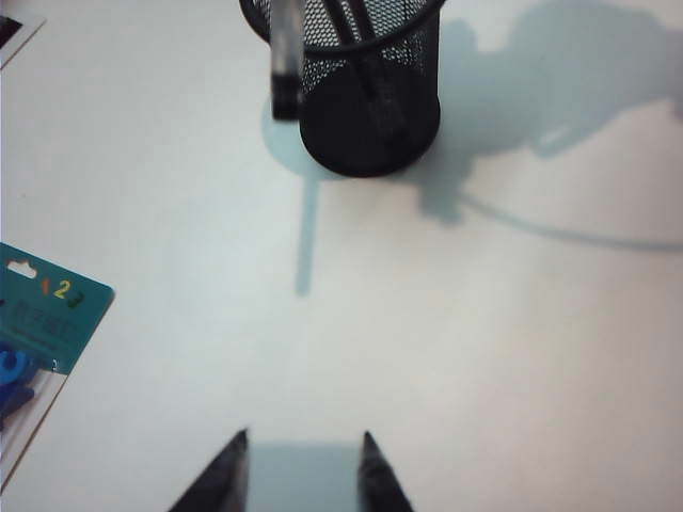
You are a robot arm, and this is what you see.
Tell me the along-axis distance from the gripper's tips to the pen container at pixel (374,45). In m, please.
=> Looks like 0.137 m.
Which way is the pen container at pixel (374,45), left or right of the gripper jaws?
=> Right, I think.
